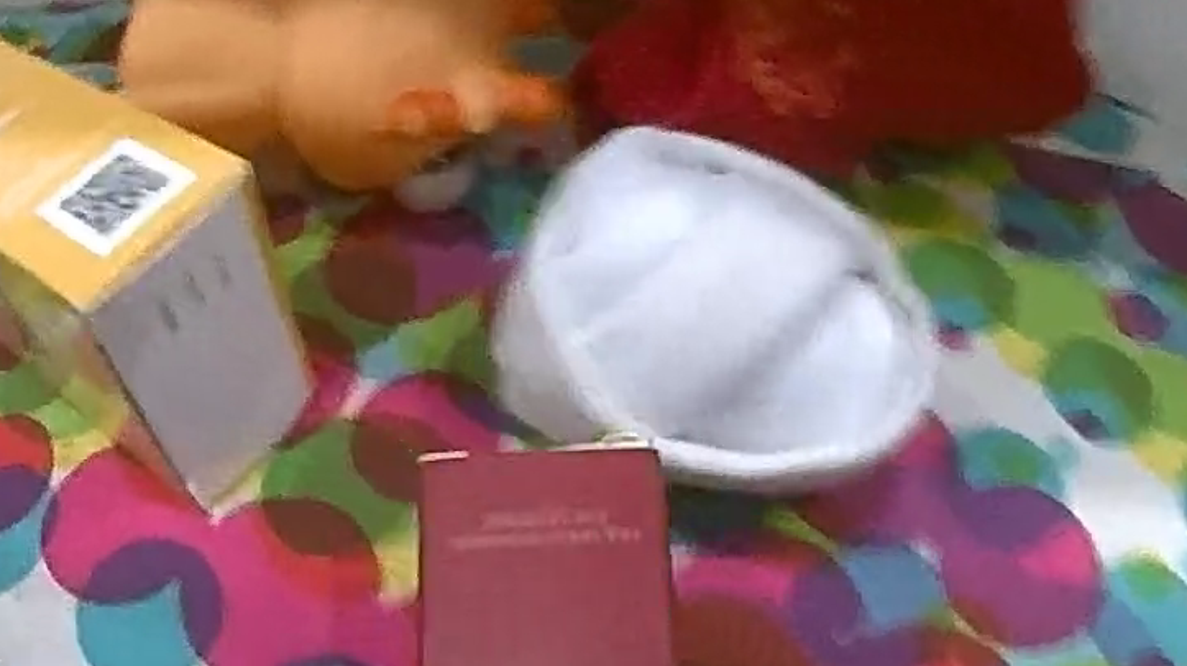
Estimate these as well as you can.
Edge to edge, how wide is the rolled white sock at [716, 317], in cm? 5.9 centimeters
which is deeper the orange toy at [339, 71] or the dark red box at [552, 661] the orange toy
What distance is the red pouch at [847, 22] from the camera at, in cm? 15.0 centimeters
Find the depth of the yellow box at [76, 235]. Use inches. 4.5 inches
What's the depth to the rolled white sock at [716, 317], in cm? 12.4 centimeters
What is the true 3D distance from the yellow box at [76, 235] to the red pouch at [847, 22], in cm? 12.3 centimeters
